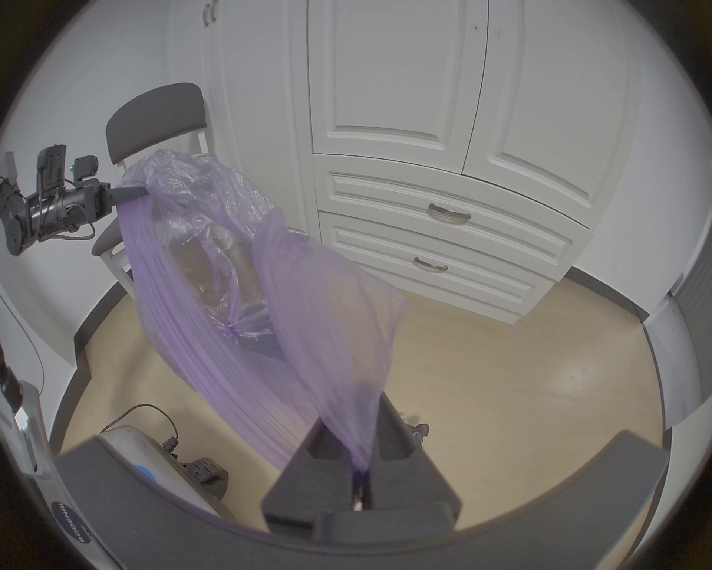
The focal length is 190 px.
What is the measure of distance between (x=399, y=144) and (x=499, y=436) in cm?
80.7

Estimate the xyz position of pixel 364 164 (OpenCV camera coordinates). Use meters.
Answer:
(0.022, -0.310, 0.443)

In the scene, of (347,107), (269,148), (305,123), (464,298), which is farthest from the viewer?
(464,298)

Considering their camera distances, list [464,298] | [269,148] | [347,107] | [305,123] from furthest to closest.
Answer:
1. [464,298]
2. [269,148]
3. [305,123]
4. [347,107]

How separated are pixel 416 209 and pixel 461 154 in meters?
0.176

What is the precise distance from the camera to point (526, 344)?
0.564 metres

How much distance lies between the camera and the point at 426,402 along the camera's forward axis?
455mm

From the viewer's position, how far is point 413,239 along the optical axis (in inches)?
21.68

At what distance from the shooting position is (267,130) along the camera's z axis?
1.475 feet

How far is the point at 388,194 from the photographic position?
47.9cm

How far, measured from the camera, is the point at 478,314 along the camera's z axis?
65.5 cm

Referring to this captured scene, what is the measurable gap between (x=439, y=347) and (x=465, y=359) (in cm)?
9.4

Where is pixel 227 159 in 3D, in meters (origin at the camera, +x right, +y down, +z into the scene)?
(-0.489, -0.480, 0.565)

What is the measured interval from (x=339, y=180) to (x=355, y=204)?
0.082 metres

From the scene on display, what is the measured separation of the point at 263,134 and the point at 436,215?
1.870 feet

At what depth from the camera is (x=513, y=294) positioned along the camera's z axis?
52.4 centimetres

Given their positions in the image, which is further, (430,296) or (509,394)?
(430,296)

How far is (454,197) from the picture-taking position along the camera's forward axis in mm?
416

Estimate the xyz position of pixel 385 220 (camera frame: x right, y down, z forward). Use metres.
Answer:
(0.085, -0.188, 0.538)

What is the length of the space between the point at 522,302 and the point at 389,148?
0.631 meters

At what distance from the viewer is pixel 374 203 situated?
0.515m

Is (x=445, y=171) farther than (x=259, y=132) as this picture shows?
No

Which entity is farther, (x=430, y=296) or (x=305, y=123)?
(x=430, y=296)
